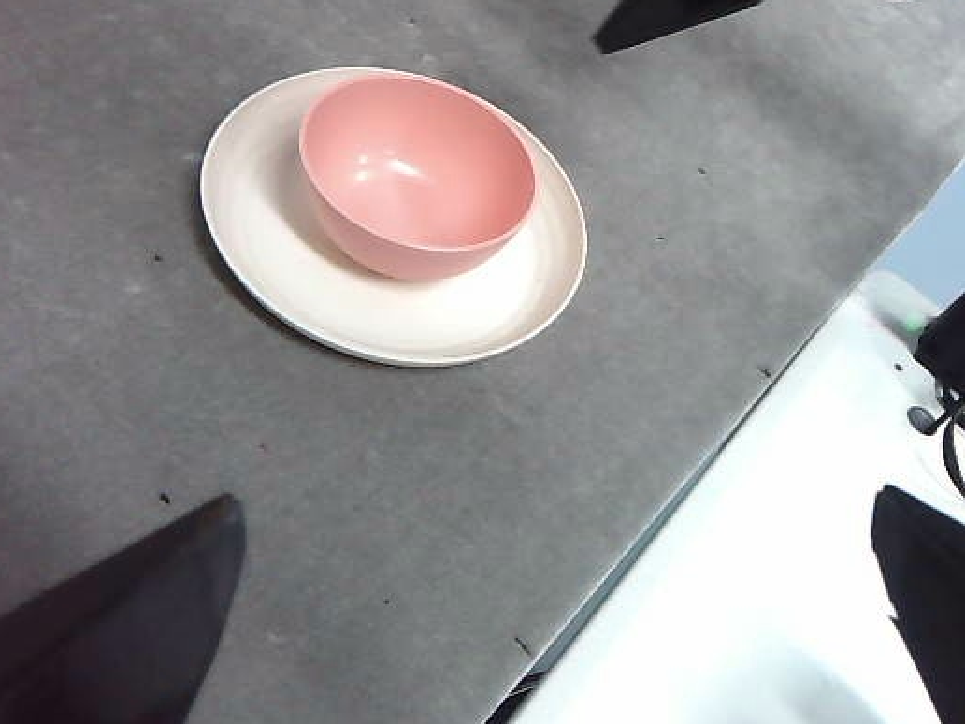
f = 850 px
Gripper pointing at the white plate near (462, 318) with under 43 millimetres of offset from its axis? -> No.
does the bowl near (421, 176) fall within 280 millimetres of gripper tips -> No.
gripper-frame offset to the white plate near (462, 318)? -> Left by 53 millimetres, then down by 89 millimetres, then forward by 309 millimetres.
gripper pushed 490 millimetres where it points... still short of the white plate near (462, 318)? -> No.
